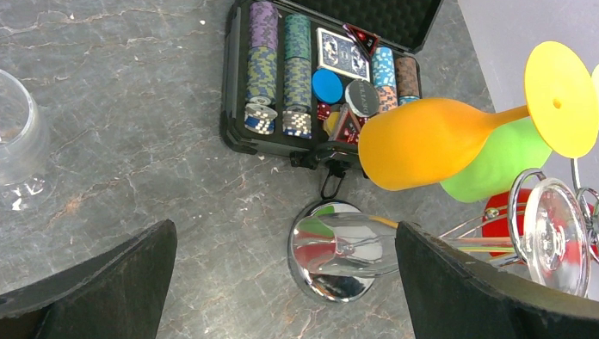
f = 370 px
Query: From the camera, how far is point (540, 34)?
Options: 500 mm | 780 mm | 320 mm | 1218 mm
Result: 780 mm
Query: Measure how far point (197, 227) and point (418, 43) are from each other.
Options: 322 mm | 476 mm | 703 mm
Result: 476 mm
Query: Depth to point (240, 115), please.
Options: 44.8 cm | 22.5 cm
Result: 44.8 cm
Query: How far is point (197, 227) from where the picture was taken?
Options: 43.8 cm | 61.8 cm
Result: 43.8 cm
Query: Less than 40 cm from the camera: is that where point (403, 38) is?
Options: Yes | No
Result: No
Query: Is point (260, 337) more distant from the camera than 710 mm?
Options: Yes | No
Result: No
